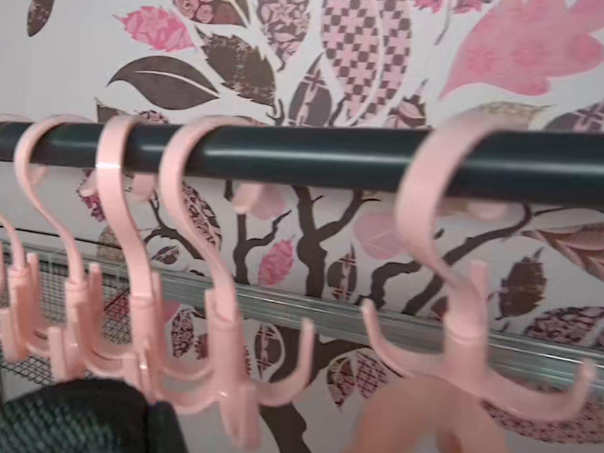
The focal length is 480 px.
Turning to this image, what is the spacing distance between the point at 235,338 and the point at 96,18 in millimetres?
534

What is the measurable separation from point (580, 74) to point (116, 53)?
1.606ft

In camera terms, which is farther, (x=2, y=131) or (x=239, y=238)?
(x=239, y=238)

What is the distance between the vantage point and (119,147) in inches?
6.42

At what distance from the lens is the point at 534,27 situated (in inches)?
19.98

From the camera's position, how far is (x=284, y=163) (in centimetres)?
15.9

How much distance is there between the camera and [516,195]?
0.150 meters

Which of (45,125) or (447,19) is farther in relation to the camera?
(447,19)

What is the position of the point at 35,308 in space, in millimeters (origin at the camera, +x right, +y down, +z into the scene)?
(-132, 40, 218)

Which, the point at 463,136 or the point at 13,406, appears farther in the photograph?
the point at 463,136

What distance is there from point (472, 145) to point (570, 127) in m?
0.436

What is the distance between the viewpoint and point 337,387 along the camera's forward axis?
0.683 metres

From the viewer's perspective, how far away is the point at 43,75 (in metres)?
0.616

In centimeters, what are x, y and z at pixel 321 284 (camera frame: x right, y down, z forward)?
(1.5, 6.3, 63.7)

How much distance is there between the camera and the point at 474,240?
1.915 feet

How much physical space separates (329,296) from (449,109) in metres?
0.241

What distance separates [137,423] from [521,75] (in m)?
0.521

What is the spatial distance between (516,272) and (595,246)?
0.066m

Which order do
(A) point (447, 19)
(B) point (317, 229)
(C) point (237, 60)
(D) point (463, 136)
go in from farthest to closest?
(B) point (317, 229) > (C) point (237, 60) > (A) point (447, 19) > (D) point (463, 136)

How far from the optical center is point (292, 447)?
73.0 centimetres

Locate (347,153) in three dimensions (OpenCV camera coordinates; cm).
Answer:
(1.2, -2.1, 15.4)

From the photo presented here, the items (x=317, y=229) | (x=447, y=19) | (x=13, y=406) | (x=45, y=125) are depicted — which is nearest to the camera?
(x=13, y=406)

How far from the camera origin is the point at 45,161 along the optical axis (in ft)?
0.605
